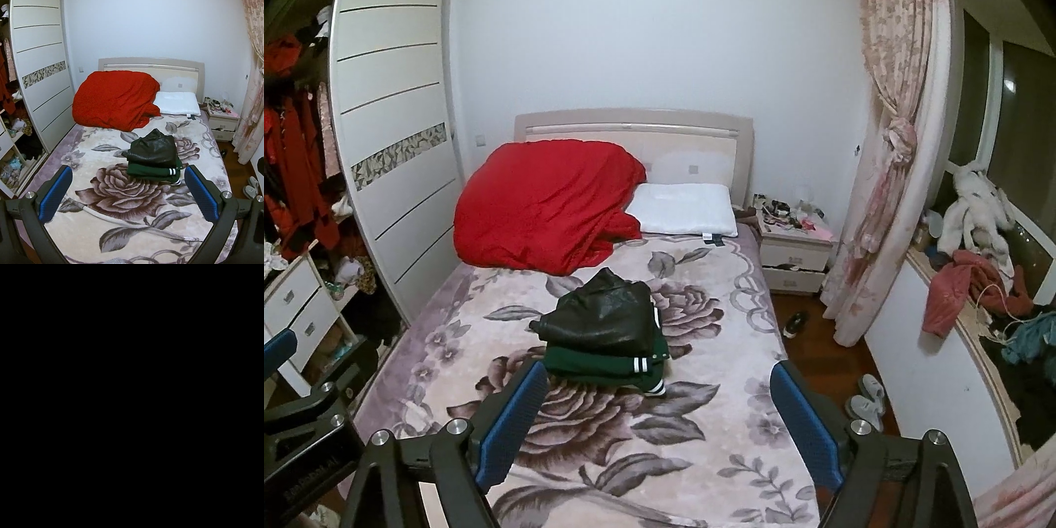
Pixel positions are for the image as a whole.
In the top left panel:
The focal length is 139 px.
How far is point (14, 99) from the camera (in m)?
1.113
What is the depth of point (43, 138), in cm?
155.5
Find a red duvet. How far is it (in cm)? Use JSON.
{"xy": [113, 99], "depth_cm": 131.9}
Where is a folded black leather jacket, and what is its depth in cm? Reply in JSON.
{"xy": [153, 148], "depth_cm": 82.8}
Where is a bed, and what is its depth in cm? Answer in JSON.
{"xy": [104, 197], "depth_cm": 72.2}
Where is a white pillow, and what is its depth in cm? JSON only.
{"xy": [177, 102], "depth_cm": 146.9}
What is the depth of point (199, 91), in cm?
154.9
